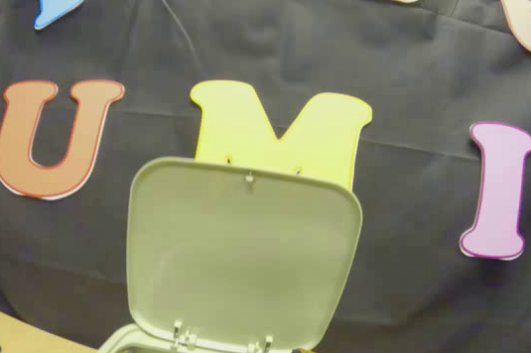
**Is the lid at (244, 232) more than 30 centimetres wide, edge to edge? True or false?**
false

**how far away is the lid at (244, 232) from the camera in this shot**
roughly 256 millimetres

